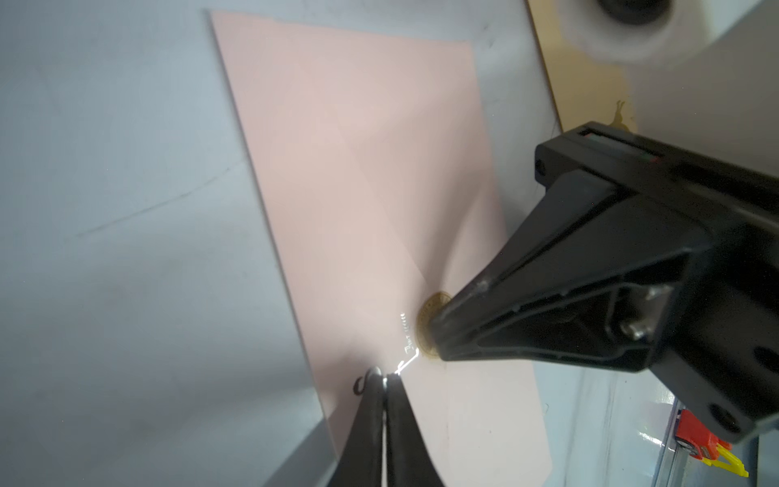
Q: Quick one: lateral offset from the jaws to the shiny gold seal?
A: right: 0.6 inches
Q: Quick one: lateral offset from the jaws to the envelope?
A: left: 0.4 inches
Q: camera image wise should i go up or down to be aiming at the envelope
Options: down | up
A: up
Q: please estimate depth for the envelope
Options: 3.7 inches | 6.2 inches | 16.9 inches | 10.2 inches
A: 3.7 inches
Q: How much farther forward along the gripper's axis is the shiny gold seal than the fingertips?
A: 0.9 inches
